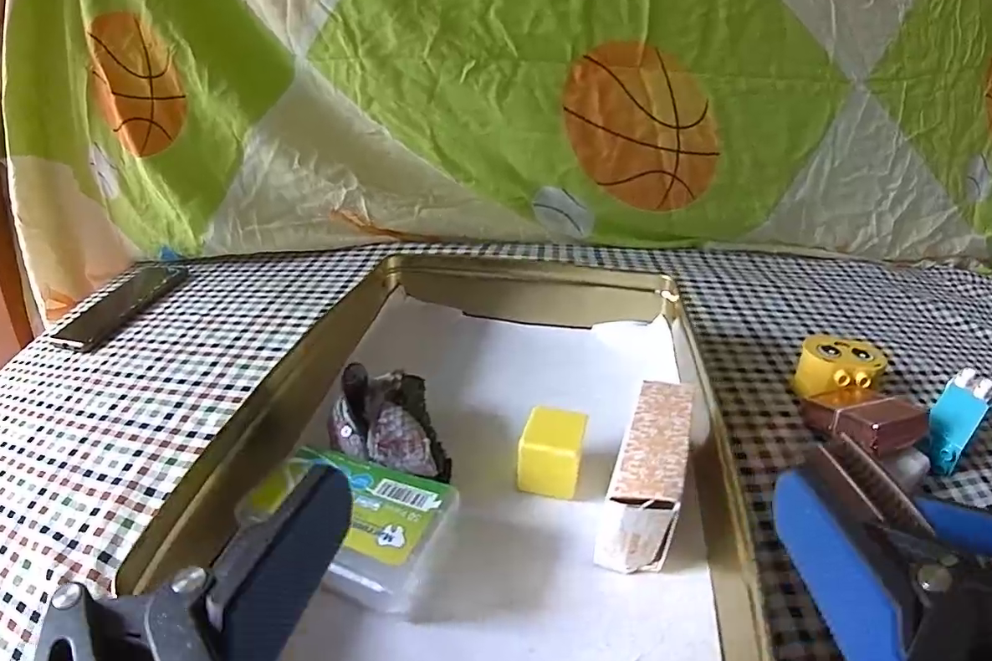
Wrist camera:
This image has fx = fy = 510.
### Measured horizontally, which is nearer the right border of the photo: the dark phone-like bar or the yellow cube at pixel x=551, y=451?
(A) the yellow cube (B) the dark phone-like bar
(A) the yellow cube

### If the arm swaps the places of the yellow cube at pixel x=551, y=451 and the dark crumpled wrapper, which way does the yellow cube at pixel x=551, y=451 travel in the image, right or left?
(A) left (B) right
(A) left

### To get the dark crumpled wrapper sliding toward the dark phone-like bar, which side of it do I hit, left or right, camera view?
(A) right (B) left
(A) right

